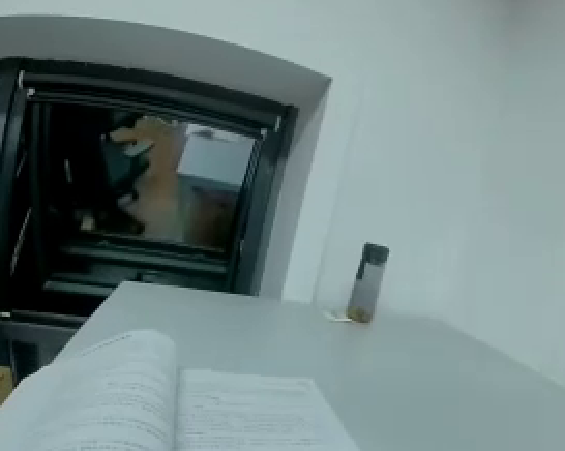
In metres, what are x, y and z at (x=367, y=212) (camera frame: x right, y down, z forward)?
(0.240, -0.044, 0.900)

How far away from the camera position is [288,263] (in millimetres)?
840

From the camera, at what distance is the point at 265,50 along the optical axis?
31.73 inches

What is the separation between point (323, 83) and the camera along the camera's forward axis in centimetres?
88.9

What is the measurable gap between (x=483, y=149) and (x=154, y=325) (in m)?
1.133

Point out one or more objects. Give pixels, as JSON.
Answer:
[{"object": "book", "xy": [135, 443]}]

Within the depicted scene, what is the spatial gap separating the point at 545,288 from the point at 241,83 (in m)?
1.066

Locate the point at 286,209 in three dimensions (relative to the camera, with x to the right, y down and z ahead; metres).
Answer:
(0.012, -0.047, 0.974)

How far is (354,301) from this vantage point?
2.504 feet

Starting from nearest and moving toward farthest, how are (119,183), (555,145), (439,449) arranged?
(439,449) < (555,145) < (119,183)

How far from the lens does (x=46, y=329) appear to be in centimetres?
91.7

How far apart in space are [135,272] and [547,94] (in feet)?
5.823

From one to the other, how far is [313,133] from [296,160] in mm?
114

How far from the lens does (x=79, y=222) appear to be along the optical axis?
1.513 metres

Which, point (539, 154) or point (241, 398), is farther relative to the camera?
point (539, 154)

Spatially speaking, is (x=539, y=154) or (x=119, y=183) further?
(x=119, y=183)

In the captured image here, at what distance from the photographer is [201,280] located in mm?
1570

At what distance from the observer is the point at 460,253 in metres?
1.006
